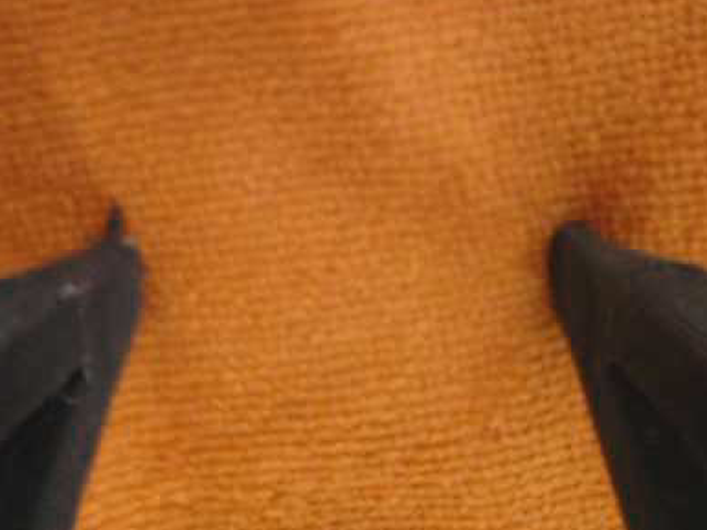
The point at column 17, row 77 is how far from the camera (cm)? 15.6
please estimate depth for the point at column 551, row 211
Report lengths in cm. 15.8
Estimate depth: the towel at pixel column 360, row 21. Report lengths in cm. 15.2
